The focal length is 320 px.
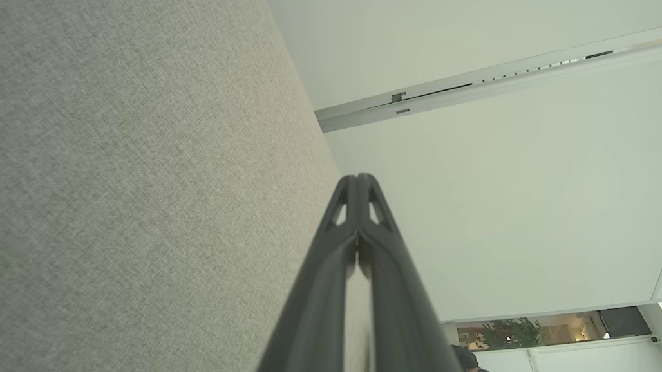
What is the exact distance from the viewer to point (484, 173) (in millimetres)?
858

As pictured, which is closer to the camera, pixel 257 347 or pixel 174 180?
pixel 174 180

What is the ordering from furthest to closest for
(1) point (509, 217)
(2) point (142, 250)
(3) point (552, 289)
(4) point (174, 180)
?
1. (3) point (552, 289)
2. (1) point (509, 217)
3. (4) point (174, 180)
4. (2) point (142, 250)

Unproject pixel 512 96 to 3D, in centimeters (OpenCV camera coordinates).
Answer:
(42.6, -21.0, 70.8)

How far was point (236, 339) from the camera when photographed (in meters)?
0.238

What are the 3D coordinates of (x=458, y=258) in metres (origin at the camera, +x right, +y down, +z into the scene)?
(0.446, 0.252, 1.090)

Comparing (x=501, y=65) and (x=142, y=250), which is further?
(x=501, y=65)

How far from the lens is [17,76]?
13.0 cm

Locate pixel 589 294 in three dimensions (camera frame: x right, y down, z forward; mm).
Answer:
(925, 390, 1087)

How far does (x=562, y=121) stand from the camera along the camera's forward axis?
0.724m

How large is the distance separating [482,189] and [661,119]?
0.434 meters

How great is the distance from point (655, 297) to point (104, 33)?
1621mm

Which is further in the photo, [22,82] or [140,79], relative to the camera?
[140,79]

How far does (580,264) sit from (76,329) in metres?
1.282

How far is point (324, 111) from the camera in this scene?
0.824 metres

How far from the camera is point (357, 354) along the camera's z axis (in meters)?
0.467

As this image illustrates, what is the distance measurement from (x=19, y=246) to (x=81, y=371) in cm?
6.5

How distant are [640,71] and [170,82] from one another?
35.20 inches

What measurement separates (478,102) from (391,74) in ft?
0.716

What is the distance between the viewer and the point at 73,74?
0.496 ft

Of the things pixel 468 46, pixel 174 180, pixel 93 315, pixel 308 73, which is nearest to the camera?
pixel 93 315

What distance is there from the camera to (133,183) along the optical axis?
0.176 m

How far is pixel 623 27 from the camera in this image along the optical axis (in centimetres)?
57.7
